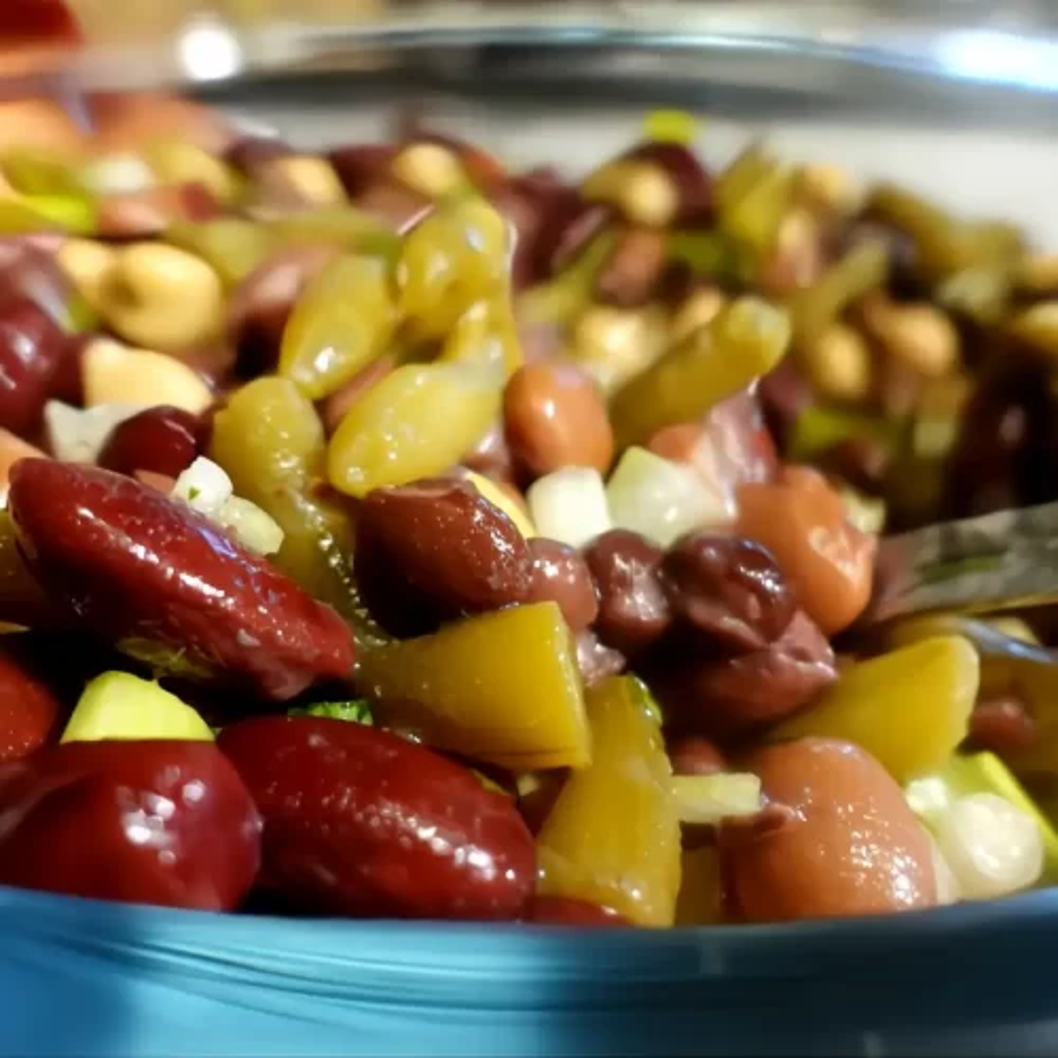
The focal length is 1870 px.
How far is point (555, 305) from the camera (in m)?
0.135
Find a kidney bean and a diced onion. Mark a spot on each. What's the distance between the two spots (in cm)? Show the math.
Kidney bean: pixel (379, 824), depth ≈ 8.2 cm
Diced onion: pixel (661, 498), depth ≈ 11.8 cm
Gap in the image plane ≈ 2.1 cm
Depth gap = 11.8 - 8.2 = 3.6 cm
Distance = √(gap in the image plane² + depth gap²) = √(2.1² + 3.6²) = 4.2 cm
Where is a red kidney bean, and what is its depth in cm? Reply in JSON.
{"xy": [170, 582], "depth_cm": 8.3}
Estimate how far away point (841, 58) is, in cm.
14.0
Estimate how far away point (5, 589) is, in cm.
9.3
